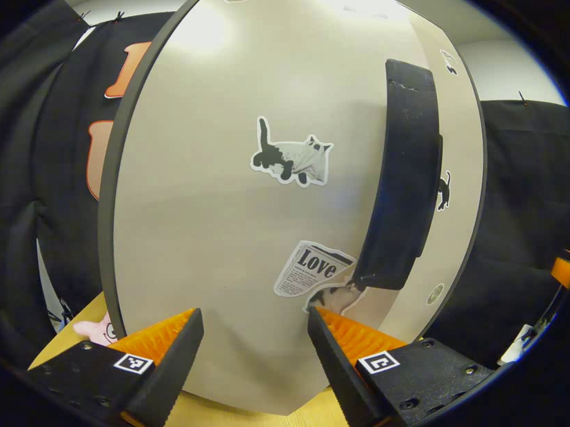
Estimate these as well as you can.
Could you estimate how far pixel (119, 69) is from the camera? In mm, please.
about 448 millimeters
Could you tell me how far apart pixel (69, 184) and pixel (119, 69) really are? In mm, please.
about 512 millimeters
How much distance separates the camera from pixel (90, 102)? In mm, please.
about 442 millimeters
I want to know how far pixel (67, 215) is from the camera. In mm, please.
about 498 millimeters
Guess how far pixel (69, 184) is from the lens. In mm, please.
about 484 millimeters
